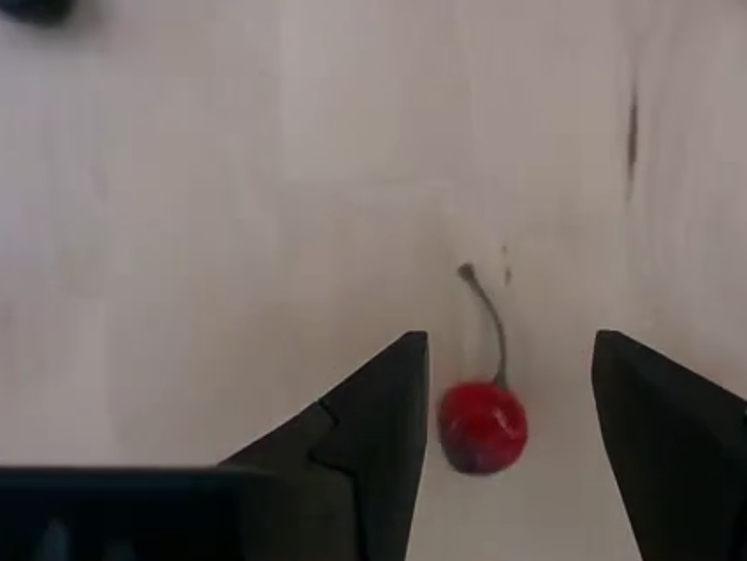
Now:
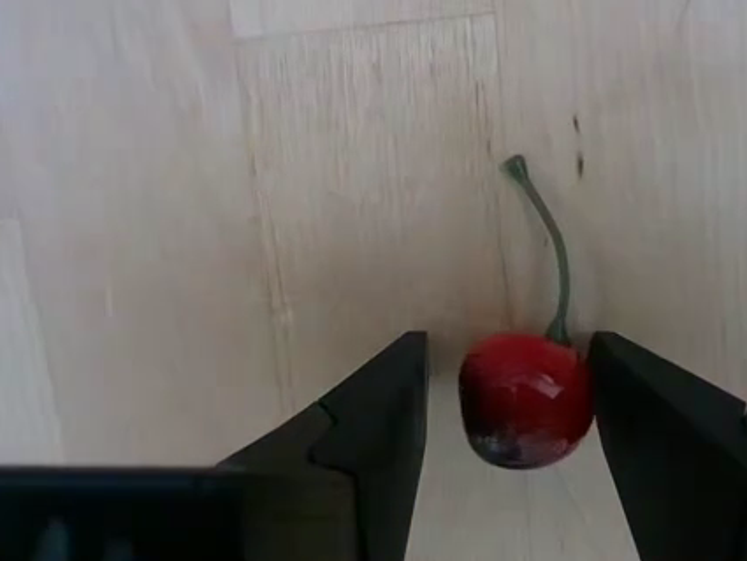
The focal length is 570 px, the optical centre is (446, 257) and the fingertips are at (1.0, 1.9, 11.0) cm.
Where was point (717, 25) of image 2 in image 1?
[592, 195]
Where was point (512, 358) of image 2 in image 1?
[471, 398]
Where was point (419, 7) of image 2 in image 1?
[410, 173]
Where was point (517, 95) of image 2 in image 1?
[467, 229]
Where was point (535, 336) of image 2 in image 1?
[486, 383]
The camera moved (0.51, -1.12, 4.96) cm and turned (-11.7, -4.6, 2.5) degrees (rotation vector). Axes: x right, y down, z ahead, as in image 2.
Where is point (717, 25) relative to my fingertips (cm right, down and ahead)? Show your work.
In image 1: (592, 195)
Lens distortion: small
Corrected for the turn = (592, 195) rotated by (11.7, 4.6, -2.5) degrees = (644, 62)
Disparity in x = 644 - 717 = -73 px
Pixels from centre = 644 - 446 = 198 px
Depth = (focal length * move right - pixels from centre * move ahead) / disparity = (570 * 0.51 - 198 * 4.96) / (-73) = (290.7 - 982.08) / (-73) = -691.38 / (-73) = 9.5 cm
Right of the camera = (x - centre x) * depth / focal length = (717 - 446) * 9.5 / 570 = 4.5 cm
Down from the camera = (y - centre y) * depth / focal length = (25 - 257) * 9.5 / 570 = -3.9 cm
From the fingertips = (right, down, depth) - fingertips = (4.5, -3.9, 9.5) - (1.0, 1.9, 11.0) = (3.5, -5.8, -1.5) cm
If I closed now, would that point be between the fingertips? no
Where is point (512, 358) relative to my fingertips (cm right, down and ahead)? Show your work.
In image 1: (471, 398)
Lens distortion: small
Corrected for the turn = (471, 398) rotated by (11.7, 4.6, -2.5) degrees = (519, 277)
Disparity in y = 277 - 358 = -81 px
Pixels from centre = 277 - 257 = 20 px
Depth = (focal length * move down - pixels from centre * move ahead) / disparity = (570 * (-1.12) - 20 * 4.96) / (-81) = (-638.4 - 99.2) / (-81) = -737.6 / (-81) = 9.1 cm
Right of the camera = (x - centre x) * depth / focal length = (512 - 446) * 9.1 / 570 = 1.1 cm
Down from the camera = (y - centre y) * depth / focal length = (358 - 257) * 9.1 / 570 = 1.6 cm
From the fingertips = (right, down, depth) - fingertips = (1.1, 1.6, 9.1) - (1.0, 1.9, 11.0) = (0.1, -0.3, -1.9) cm
If I closed now, would that point be between the fingertips? yes
